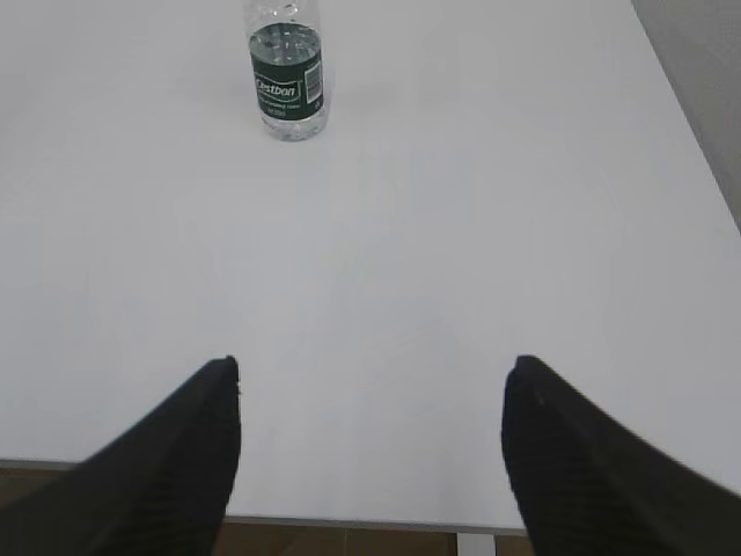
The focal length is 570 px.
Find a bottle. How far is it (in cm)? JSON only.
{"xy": [284, 41], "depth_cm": 43.1}
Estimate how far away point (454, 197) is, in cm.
46.6
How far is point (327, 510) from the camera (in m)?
0.315
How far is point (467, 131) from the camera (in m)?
0.518
